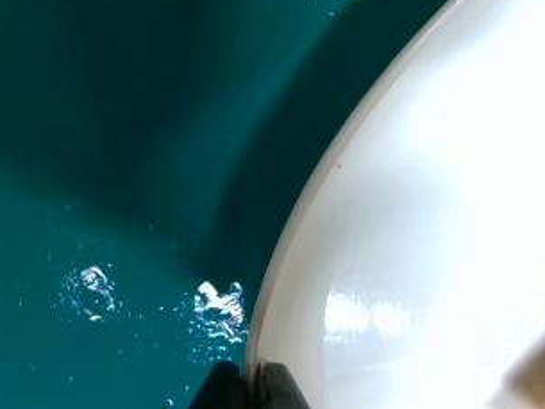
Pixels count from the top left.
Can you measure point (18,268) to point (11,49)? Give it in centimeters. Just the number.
4.1

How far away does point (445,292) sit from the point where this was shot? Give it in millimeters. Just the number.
111

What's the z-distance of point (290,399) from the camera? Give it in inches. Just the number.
3.1

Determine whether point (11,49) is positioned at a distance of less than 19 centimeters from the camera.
yes

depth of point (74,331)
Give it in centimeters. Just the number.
11.2

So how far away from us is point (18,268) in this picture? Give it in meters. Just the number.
0.105

